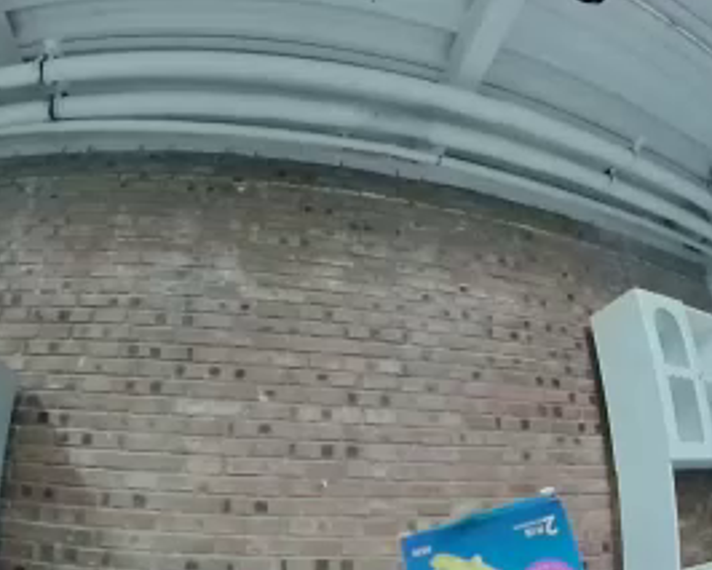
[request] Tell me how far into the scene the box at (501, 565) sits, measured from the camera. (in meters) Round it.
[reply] 0.16
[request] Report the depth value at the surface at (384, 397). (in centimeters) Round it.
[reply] 128
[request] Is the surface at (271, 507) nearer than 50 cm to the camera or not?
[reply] no
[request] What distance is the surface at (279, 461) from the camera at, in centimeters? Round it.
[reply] 109
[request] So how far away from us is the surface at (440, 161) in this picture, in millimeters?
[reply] 1726
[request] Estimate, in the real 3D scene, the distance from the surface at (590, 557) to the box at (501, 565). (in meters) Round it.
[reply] 1.50
